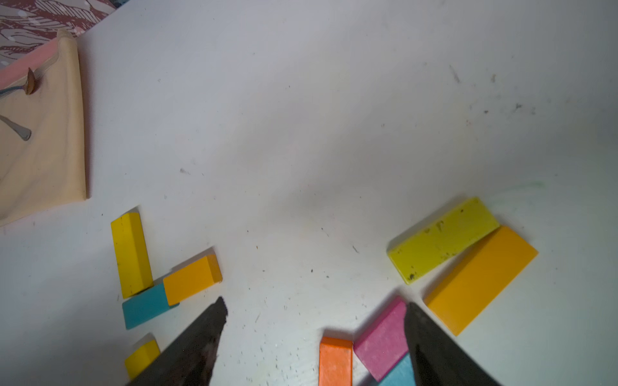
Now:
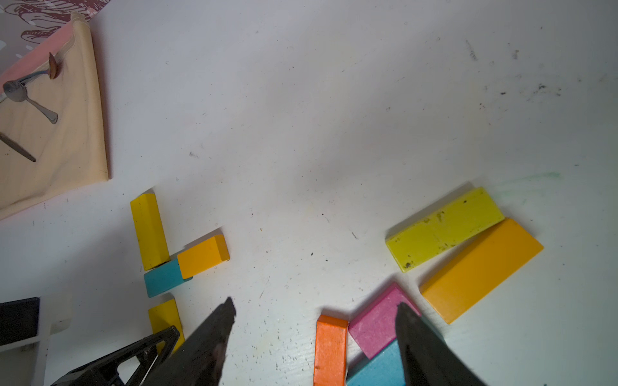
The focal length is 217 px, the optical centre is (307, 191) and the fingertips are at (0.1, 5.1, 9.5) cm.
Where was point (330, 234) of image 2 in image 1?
[330, 249]
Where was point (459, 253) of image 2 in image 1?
[460, 262]
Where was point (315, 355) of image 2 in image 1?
[318, 383]
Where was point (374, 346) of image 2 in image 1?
[382, 366]
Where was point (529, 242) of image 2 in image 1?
[525, 247]
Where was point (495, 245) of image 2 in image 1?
[493, 252]
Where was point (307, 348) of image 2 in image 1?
[308, 376]
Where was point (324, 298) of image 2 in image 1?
[326, 318]
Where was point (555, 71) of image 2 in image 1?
[528, 93]
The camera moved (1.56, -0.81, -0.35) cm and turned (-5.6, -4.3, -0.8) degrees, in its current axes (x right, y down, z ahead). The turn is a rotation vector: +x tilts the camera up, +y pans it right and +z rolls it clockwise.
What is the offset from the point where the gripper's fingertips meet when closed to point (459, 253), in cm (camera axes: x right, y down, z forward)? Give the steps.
In image 1: (460, 262)
Lens distortion: small
Corrected for the turn = (460, 262) rotated by (5.6, 4.3, 0.8) degrees = (480, 245)
Disparity in x = 480 − 459 = 21 px
Pixels from centre = 480 − 307 = 173 px
Depth = (focal length × move right − pixels from centre × move ahead) ÷ disparity = (217 × 1.56 − 173 × (-0.35)) ÷ 21 = (338.52 − (-60.55)) ÷ 21 = 399.07 ÷ 21 = 19.0 cm
Right of the camera ≈ 13.3 cm
Down from the camera ≈ 5.1 cm
Offset = (right, down, depth) − fingertips = (13.3, 5.1, 19.0) − (0.1, 5.1, 9.5) = (13.2, 0.0, 9.5) cm
Would closing now pinch that exact spot? no
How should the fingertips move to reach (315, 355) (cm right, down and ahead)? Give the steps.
In image 1: (318, 383)
Lens distortion: small
Corrected for the turn = (318, 383) rotated by (5.6, 4.3, 0.8) degrees = (331, 349)
Disparity in x = 331 − 315 = 16 px
Pixels from centre = 331 − 307 = 24 px
Depth = (focal length × move right − pixels from centre × move ahead) ÷ disparity = (217 × 1.56 − 24 × (-0.35)) ÷ 16 = (338.52 − (-8.4)) ÷ 16 = 346.92 ÷ 16 = 21.7 cm
Right of the camera ≈ 0.8 cm
Down from the camera ≈ 15.4 cm
Offset = (right, down, depth) − fingertips = (0.8, 15.4, 21.7) − (0.1, 5.1, 9.5) = (0.7, 10.3, 12.2) cm
Would closing now pinch that exact spot? no
